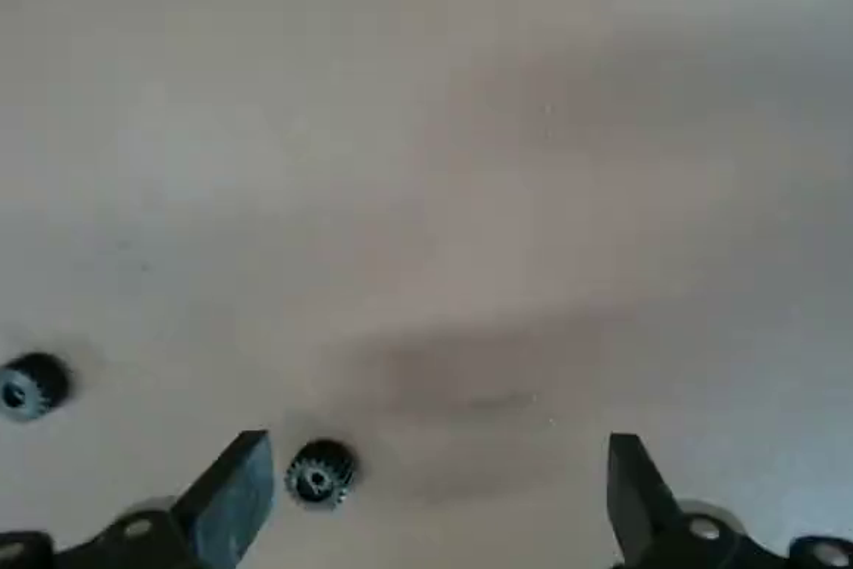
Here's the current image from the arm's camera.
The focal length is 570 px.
Range to the small dark toothed gear at (318, 479) in inches? It's roughly 7.8 inches from the lens.
Give your best guess for how wide the small dark toothed gear at (318, 479) is. Measure in inches. Best guess: 0.8 inches.
